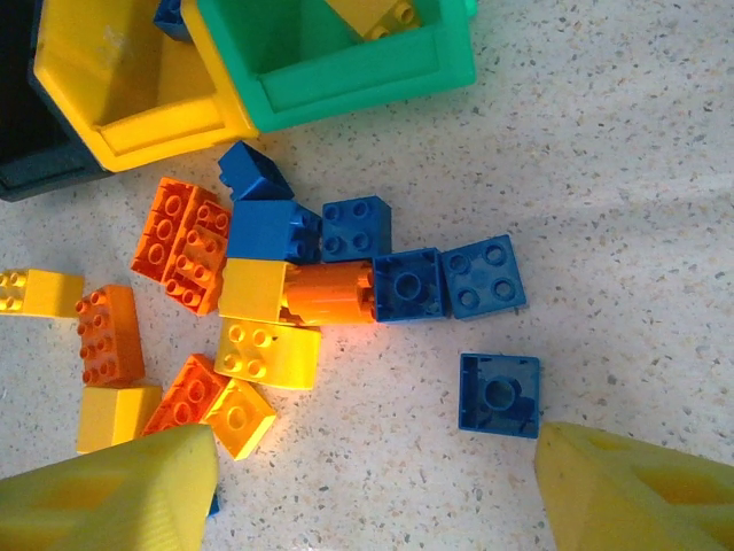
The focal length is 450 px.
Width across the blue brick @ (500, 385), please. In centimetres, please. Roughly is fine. 3 centimetres.
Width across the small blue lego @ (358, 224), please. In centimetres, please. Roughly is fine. 3 centimetres.
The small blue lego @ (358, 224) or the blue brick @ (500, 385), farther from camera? The small blue lego.
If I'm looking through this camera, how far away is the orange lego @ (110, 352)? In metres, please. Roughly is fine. 0.28 metres.
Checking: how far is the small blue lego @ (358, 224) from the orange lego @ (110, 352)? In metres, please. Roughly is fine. 0.19 metres.
